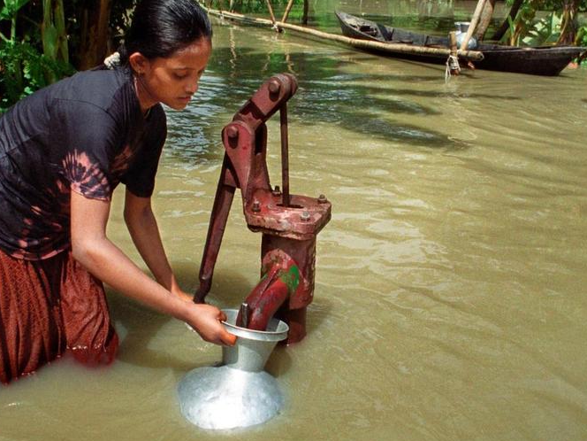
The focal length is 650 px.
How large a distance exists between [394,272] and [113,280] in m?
1.63

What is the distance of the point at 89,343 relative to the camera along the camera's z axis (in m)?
2.07

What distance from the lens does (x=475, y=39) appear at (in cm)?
936

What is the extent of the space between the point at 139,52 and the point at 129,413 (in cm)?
104

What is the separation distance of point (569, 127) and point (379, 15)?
13.4 meters

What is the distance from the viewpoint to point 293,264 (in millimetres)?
1985

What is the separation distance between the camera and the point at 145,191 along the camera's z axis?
205cm

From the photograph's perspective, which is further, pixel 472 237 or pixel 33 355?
pixel 472 237

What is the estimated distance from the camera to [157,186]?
12.9ft

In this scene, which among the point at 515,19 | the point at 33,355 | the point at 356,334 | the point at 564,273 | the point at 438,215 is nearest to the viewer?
the point at 33,355

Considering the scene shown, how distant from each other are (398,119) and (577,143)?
148 centimetres

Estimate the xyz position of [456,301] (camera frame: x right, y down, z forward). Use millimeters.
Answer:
(672, 333, 2752)

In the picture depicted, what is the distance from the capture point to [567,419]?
2044 millimetres

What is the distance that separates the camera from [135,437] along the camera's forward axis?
1.83m

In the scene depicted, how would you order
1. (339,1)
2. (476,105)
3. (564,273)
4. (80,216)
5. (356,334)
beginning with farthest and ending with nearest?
(339,1) → (476,105) → (564,273) → (356,334) → (80,216)

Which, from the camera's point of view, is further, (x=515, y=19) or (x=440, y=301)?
(x=515, y=19)

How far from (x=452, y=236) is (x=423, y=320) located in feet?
3.02

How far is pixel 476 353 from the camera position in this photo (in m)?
2.37

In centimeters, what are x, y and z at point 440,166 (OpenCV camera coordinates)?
(102, -38, 457)

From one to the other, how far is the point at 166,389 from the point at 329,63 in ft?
25.5

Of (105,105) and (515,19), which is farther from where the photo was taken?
(515,19)

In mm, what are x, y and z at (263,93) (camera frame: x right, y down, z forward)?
(-90, -371, 1892)

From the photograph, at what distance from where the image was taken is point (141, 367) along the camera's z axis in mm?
2144
